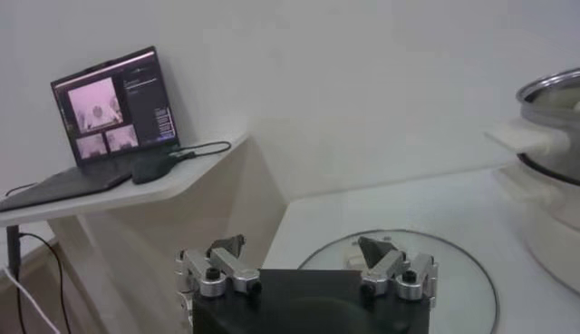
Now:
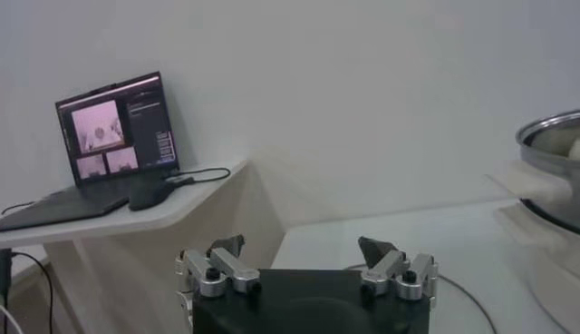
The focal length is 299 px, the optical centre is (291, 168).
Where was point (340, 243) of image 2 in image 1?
[341, 213]
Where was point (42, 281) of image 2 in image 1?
[51, 261]
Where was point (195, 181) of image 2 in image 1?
[196, 154]
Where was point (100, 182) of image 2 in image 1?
[101, 161]
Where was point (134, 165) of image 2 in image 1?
[134, 143]
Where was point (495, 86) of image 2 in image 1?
[496, 50]
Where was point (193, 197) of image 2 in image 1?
[195, 170]
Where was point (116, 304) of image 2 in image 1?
[124, 281]
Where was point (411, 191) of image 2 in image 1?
[411, 161]
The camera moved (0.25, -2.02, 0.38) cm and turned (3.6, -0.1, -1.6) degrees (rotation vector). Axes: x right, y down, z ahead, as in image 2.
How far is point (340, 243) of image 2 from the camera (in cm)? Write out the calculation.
Match in image 1: (341, 213)
Lens distortion: small
Without the rotation = (341, 213) rotated by (-3.6, 0.1, 1.6) degrees = (341, 234)
Disparity in y = 234 − 243 = -9 px, too small to triangulate
Estimated depth ≈ 65.3 cm
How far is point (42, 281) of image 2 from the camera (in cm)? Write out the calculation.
Match in image 1: (51, 261)
Lens distortion: small
Without the rotation = (51, 261) rotated by (-3.6, 0.1, 1.6) degrees = (44, 275)
Disparity in y = 275 − 281 = -6 px, too small to triangulate
Estimated depth ≈ 101.6 cm
